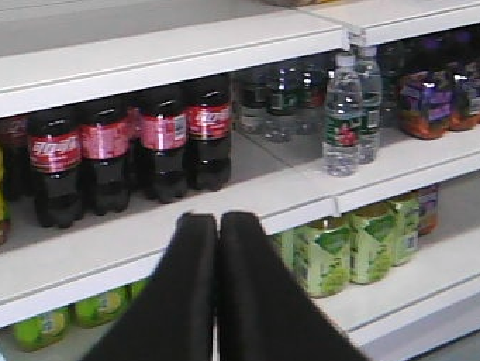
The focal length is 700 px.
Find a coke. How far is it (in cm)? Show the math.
Position in the image: (52, 131)
Opposite edges: (33, 170), (79, 165)
Size in pixels = √((79 − 33)² + (170 − 165)²) = 46 px
Physical size ≈ 6.8 cm
Distance = focal length × physical size ÷ size in pixels = 700 × 6.8 ÷ 46 = 103.5 cm
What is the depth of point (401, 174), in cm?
126.2
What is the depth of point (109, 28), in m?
1.091
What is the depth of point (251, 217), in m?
0.113
